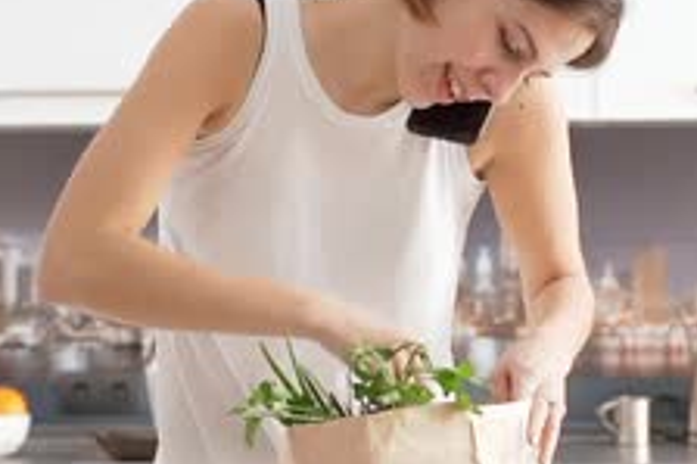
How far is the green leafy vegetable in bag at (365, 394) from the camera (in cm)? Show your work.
Edge pixels: (233, 410), (472, 374)
Actual size: about 16.2 cm
Apparent size = sqrt((472 - 233)^2 + (410 - 374)^2) = 242 px
Focal length: about 2140 px
Depth = focal length * actual size / apparent size = 2140 * 16.2 / 242 = 143.3 cm
